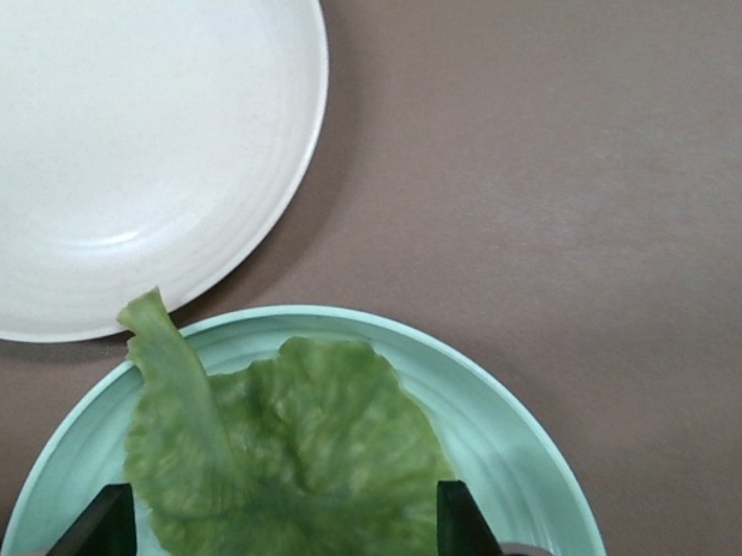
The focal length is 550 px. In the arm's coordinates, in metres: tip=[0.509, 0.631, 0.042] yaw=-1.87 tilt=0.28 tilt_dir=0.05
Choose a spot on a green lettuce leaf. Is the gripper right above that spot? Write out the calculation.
Green lettuce leaf: pixel (278, 494)
Spot straight below the gripper: (299, 473)
Offset right in the picture ≈ -0.007 m
Offset up in the picture ≈ -0.006 m
Picture right, in the arm's axes = (cos(yaw), sin(yaw)) = (cos(-1.87), sin(-1.87)) = (-0.295, -0.956)
Picture up, in the arm's axes = (-sin(yaw), cos(yaw)) = (0.956, -0.295)
Move = offset right * picture right + offset up * picture up = -0.007 * (-0.295, -0.956) + (-0.006) * (0.956, -0.295) = (-0.004, 0.008) m
Target = tip + move = (0.509, 0.631) + (-0.004, 0.008) = (0.505, 0.639) m
Distance to move = sqrt((-0.004)^2 + 0.008^2) = 0.009 m
Lined up (within 0.02 m)? 0.009 < 0.02, so yes
